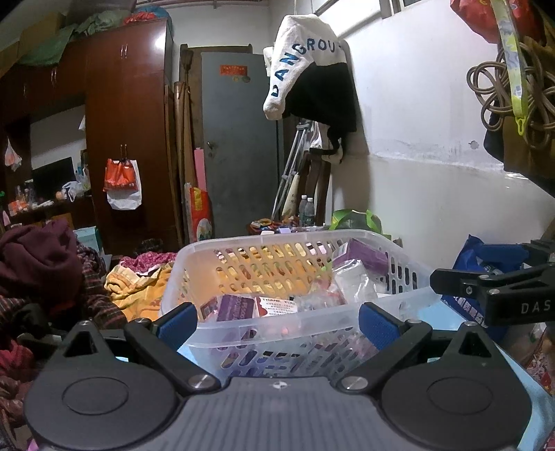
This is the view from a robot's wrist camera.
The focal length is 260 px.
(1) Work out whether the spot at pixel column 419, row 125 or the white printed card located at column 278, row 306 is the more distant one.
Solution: the spot at pixel column 419, row 125
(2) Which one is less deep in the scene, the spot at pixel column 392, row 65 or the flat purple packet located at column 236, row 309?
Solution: the flat purple packet located at column 236, row 309
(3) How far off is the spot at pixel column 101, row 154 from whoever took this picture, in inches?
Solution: 69.3 in
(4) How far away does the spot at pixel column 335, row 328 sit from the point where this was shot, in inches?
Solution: 8.0 in
